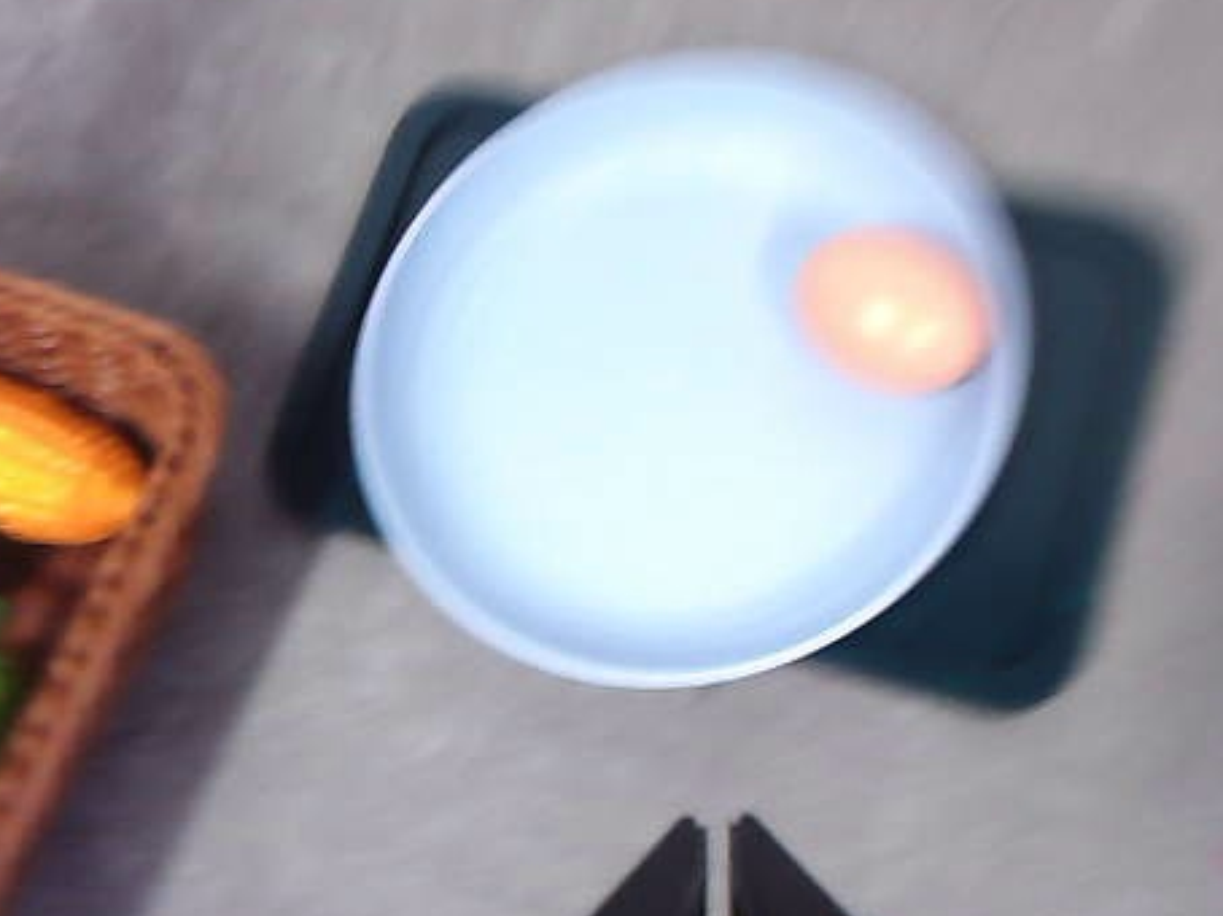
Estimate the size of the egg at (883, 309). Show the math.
True span ≈ 5.3 cm
Edges: (798, 309), (984, 309)
Span in the image = 984 - 798 = 186 px
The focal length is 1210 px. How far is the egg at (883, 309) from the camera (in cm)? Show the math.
Distance = focal length × true span / span in the image = 1210 × 5.3 / 186 = 34.5 cm
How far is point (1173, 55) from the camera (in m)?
0.402
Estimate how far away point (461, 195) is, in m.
0.387
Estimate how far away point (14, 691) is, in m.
0.363
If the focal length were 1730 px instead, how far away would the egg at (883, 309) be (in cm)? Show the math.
Distance = focal length × true span / span in the image = 1730 × 5.3 / 186 = 49.3 cm
